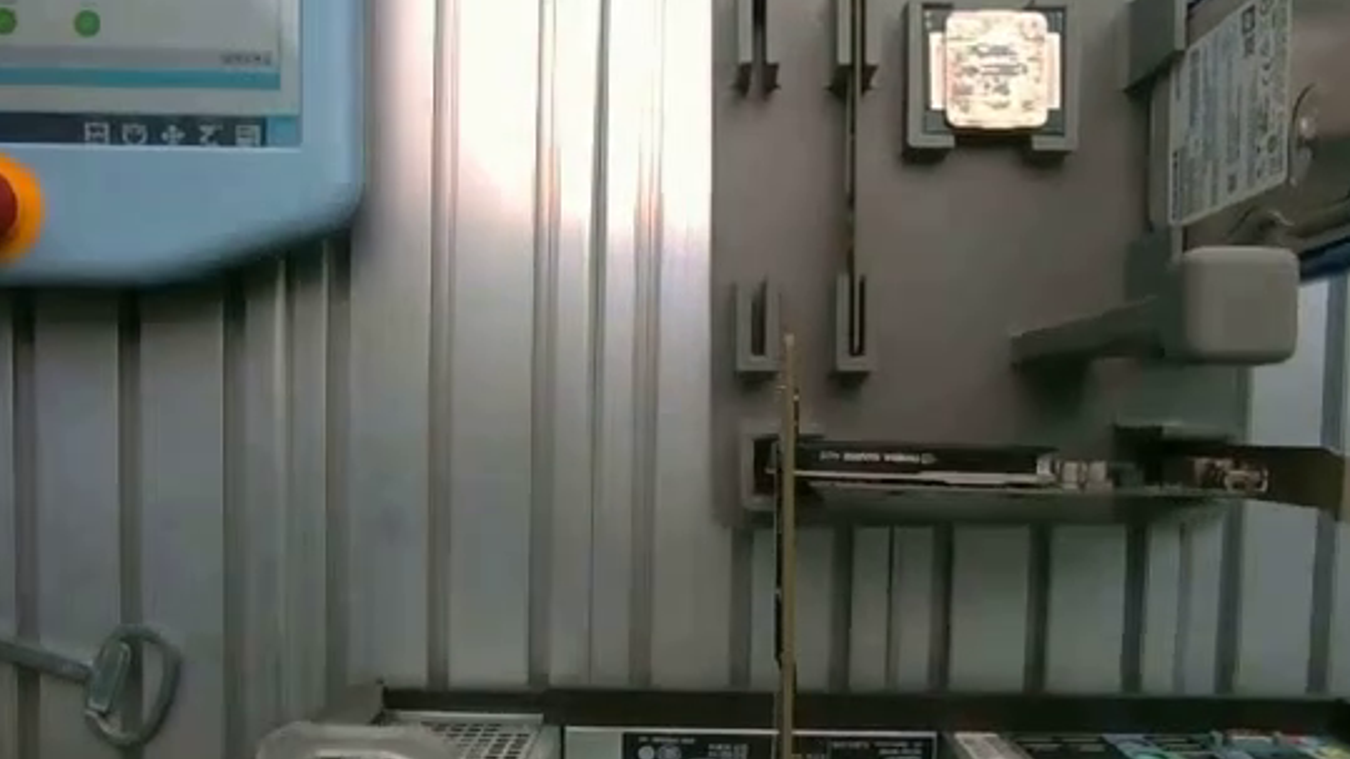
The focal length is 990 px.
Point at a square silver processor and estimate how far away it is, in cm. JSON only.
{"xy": [1000, 53], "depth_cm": 36.5}
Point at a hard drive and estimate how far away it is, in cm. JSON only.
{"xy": [1333, 116], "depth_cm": 26.6}
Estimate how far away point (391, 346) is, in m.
0.38
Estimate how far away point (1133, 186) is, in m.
0.38
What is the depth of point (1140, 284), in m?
0.37
